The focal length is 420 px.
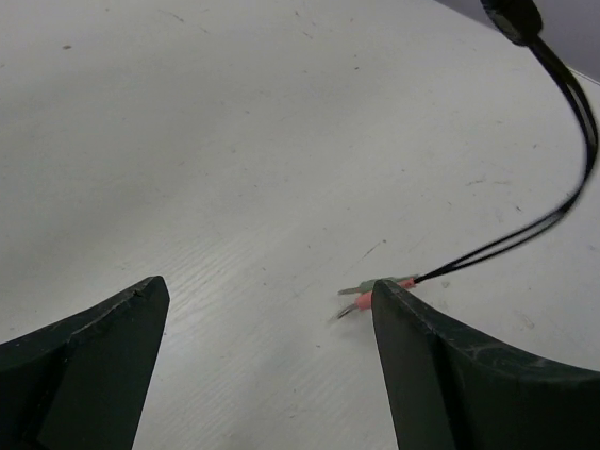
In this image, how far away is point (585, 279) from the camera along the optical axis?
0.291m

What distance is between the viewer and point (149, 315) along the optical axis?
132 millimetres

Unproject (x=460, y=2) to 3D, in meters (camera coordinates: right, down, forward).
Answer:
(0.208, -0.289, 0.559)

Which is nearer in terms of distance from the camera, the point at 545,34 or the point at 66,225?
the point at 66,225

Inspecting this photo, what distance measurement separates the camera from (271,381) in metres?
0.220

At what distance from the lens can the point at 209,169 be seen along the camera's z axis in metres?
0.307

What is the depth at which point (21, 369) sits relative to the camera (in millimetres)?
68

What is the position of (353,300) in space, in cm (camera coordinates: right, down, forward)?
(3.3, 4.6, 25.7)

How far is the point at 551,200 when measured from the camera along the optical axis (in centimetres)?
33.4

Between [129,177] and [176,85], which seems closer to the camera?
[129,177]

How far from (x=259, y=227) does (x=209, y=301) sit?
2.50 inches

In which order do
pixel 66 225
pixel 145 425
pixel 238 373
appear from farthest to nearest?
pixel 66 225 → pixel 238 373 → pixel 145 425

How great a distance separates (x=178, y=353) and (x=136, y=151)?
0.161 metres

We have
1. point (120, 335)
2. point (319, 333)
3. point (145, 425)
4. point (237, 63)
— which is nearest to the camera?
point (120, 335)

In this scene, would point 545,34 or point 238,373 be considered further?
point 545,34

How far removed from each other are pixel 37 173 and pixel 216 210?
129mm

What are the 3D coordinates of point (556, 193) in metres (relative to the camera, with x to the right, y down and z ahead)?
(0.204, -0.025, 0.339)

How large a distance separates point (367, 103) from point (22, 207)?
0.284 m

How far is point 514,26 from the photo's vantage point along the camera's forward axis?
0.121m

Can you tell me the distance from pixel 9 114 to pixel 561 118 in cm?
47.8

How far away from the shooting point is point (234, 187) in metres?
0.300

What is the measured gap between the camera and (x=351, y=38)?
442mm

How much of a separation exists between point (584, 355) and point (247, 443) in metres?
0.208
